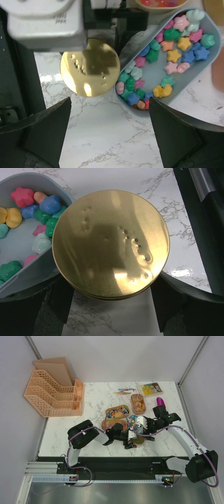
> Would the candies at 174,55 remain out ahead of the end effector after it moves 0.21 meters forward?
no
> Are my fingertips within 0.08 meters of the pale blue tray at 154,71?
no
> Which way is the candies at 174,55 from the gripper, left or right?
right
